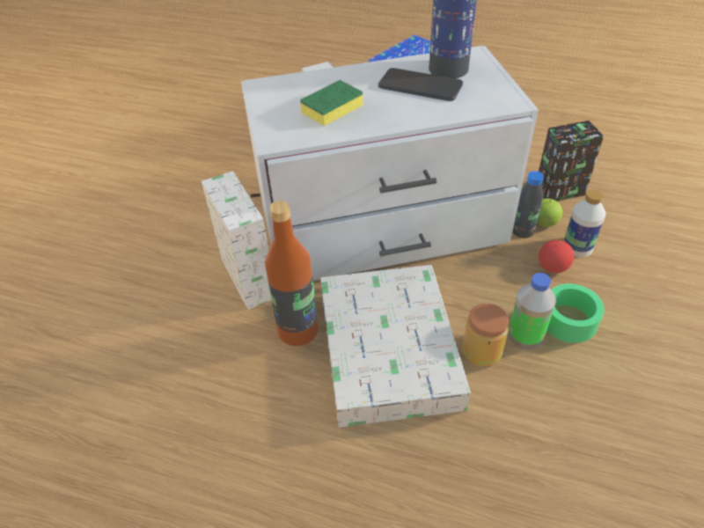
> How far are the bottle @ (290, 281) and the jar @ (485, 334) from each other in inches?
13.1 inches
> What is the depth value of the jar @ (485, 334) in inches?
39.9 inches
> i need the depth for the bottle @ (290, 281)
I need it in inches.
39.2 inches
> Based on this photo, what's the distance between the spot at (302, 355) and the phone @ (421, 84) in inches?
21.3 inches
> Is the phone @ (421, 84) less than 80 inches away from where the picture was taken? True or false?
true
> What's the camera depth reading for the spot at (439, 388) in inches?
38.8 inches
